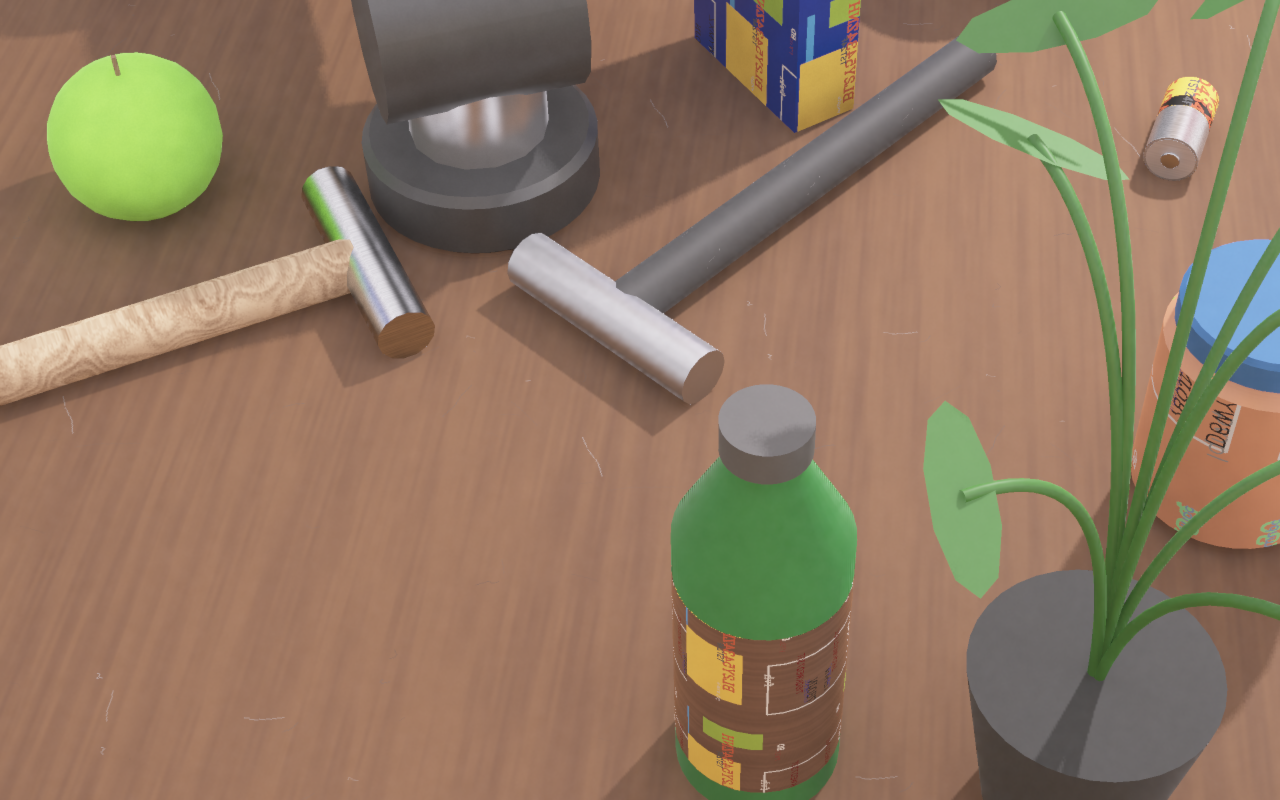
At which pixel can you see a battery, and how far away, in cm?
(1181, 129), 92.3 cm

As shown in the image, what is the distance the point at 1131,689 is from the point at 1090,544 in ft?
0.27

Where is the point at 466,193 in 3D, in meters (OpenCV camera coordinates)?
(-0.080, -0.095, 0.891)

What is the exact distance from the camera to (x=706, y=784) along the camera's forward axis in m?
0.70

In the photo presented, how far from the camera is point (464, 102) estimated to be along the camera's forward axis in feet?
2.86

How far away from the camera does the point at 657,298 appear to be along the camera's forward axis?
0.86m

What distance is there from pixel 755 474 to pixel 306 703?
0.793ft

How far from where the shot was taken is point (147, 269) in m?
0.91

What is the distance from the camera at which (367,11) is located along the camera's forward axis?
838mm

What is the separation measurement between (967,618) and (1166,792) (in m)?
0.13

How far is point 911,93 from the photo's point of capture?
37.38 inches

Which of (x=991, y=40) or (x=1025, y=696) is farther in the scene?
(x=1025, y=696)

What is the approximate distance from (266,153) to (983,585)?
0.55 metres

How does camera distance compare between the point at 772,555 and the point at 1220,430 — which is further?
the point at 1220,430

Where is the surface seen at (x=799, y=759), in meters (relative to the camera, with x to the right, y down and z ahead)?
(0.056, 0.127, 0.684)

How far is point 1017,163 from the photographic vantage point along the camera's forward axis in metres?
0.95

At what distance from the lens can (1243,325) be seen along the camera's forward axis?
720 millimetres

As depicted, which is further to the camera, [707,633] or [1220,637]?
[1220,637]

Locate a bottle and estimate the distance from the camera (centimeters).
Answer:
(761, 607), 61.5 centimeters
